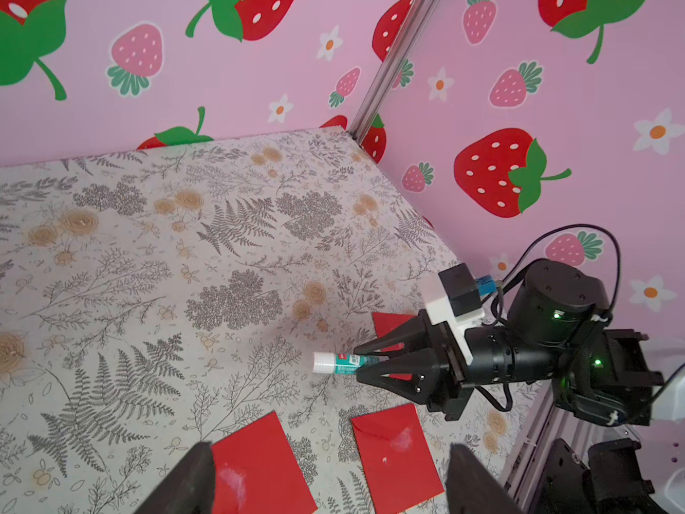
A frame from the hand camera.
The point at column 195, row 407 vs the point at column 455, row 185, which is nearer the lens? The point at column 195, row 407.
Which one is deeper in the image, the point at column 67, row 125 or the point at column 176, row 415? The point at column 67, row 125.
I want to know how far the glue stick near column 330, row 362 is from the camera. About 35.2 cm.
